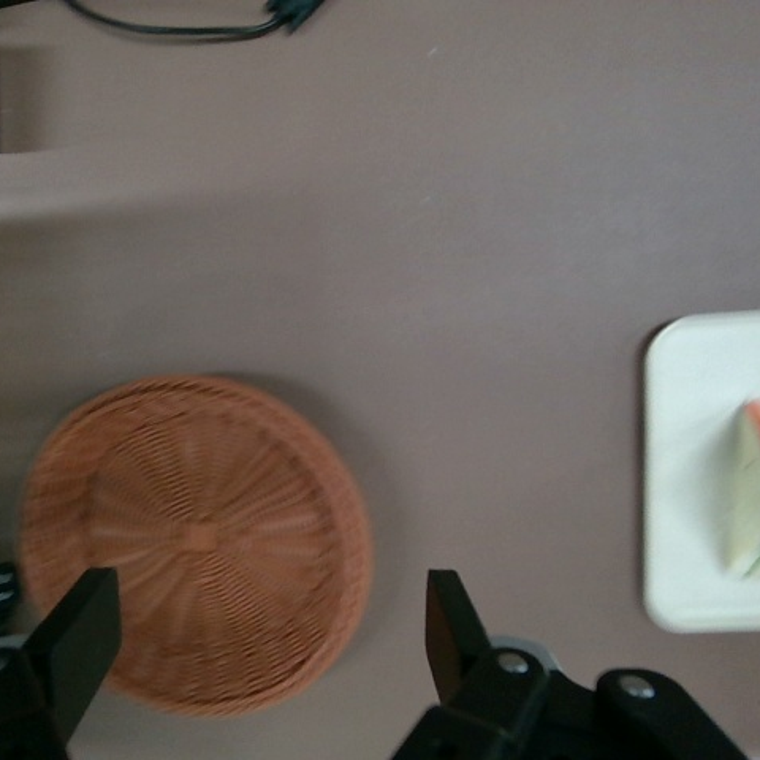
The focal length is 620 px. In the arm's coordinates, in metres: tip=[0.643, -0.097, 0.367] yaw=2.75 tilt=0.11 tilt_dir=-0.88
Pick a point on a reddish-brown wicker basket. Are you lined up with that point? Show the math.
Reddish-brown wicker basket: pixel (189, 483)
Spot straight below the gripper: (345, 399)
Error right in the image ~ -0.134 m
Error up in the image ~ -0.071 m
Image right, in the arm's axes = (cos(yaw), sin(yaw)) = (cos(2.75), sin(2.75)) = (-0.924, 0.382)
Image up, in the arm's axes = (-sin(yaw), cos(yaw)) = (-0.382, -0.924)
Move = error right * image right + error up * image up = -0.134 * (-0.924, 0.382) + (-0.071) * (-0.382, -0.924) = (0.151, 0.014) m
New position = tip + move = (0.643, -0.097) + (0.151, 0.014) = (0.794, -0.083) m
Length of the move = sqrt(0.151**2 + 0.014**2) = 0.152 m
Lined up (within 0.02 m)? 0.152 >= 0.02, so no
